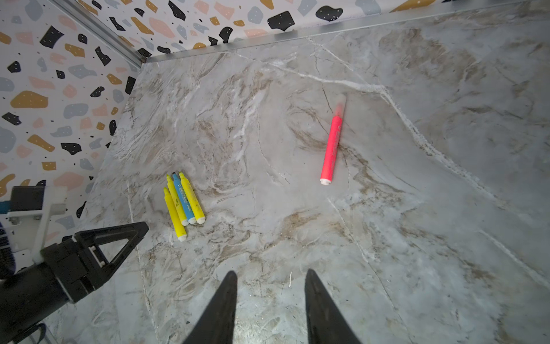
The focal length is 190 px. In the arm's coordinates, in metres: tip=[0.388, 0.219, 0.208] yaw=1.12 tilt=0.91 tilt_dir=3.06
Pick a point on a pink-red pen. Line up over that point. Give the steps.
Pink-red pen: pixel (330, 149)
Going straight down, the gripper lands at: (329, 260)
Gap right in the image ≈ 0.020 m
Gap up in the image ≈ 0.140 m
Image right, in the arm's axes = (cos(yaw), sin(yaw)) = (cos(1.12), sin(1.12)) = (0.436, 0.900)
Image up, in the arm's axes = (-sin(yaw), cos(yaw)) = (-0.900, 0.436)
Move = gap right · image right + gap up · image up = 0.020 · (0.436, 0.900) + 0.140 · (-0.900, 0.436) = (-0.117, 0.079) m
Target = tip + move = (0.388, 0.219) + (-0.117, 0.079) = (0.271, 0.298) m
Length of the move = √((-0.117)² + 0.079²) = 0.141 m
Already lined up (within 0.02 m)? 0.141 ≥ 0.02, so no
